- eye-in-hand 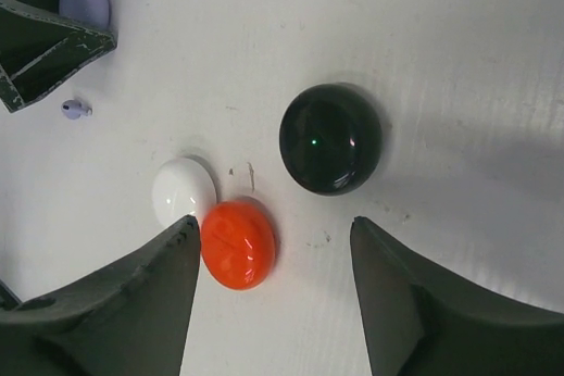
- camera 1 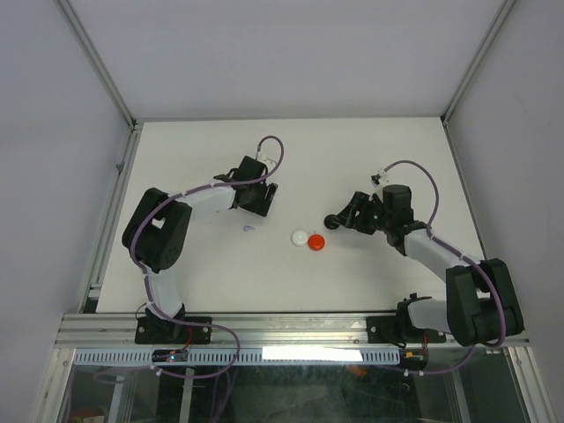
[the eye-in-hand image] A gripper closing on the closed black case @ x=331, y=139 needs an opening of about 46 mm.
